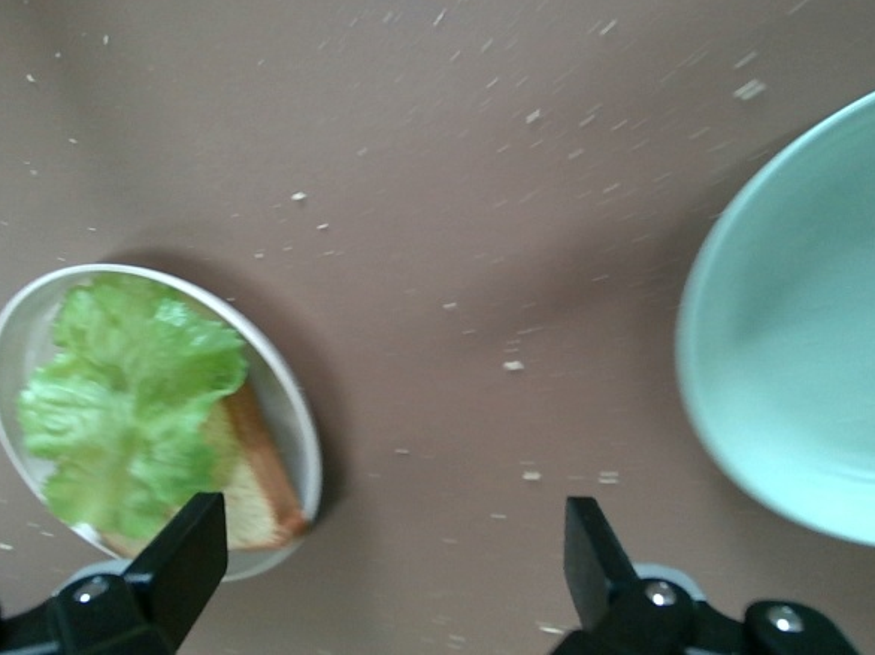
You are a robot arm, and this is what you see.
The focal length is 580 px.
For this image, determine the depth of the mint-green plate located at (796, 340). (in cm) A rough figure will do. Digits only.
25
What side-to-side motion aligns the claw with the mint-green plate located at (796, 340) in cm? A rough figure will do.
16 to the right
how far is the mint-green plate located at (796, 340) off the gripper line vertically in the hand cam
(in cm) A rough figure will do.
3 up
